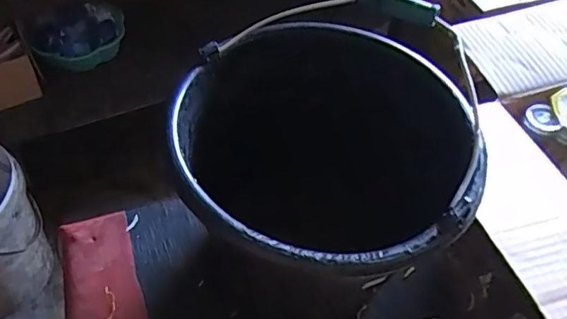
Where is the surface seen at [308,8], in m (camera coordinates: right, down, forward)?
(0.024, -0.155, 0.553)

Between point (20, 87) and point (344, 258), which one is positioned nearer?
point (344, 258)

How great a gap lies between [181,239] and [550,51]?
508 mm

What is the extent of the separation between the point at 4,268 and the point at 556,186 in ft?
3.361

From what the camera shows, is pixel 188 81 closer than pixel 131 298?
Yes

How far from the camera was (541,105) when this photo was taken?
0.664 meters

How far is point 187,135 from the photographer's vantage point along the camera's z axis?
1.666ft

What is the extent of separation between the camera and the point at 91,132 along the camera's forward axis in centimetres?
136.4

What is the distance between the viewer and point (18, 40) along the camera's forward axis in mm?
1246

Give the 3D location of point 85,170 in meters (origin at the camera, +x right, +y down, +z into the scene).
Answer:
(-0.537, 0.031, 1.393)

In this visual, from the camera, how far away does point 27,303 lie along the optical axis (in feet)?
4.090

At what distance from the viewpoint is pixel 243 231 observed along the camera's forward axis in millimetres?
417

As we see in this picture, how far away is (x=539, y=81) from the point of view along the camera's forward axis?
2.227ft

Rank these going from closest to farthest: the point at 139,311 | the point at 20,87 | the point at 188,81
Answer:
1. the point at 188,81
2. the point at 139,311
3. the point at 20,87

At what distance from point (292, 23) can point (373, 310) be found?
12.93 inches

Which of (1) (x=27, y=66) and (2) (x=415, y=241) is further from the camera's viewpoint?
(1) (x=27, y=66)

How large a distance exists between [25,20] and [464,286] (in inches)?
45.58

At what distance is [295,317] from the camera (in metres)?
0.596

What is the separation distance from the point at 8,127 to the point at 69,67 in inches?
8.29

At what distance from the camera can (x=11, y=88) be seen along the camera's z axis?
1.221 metres

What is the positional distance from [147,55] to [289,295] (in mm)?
999

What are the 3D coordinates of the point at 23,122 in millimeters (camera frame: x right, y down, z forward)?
(-653, -92, 1266)

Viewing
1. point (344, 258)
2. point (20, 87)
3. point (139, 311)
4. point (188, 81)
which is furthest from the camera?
point (20, 87)
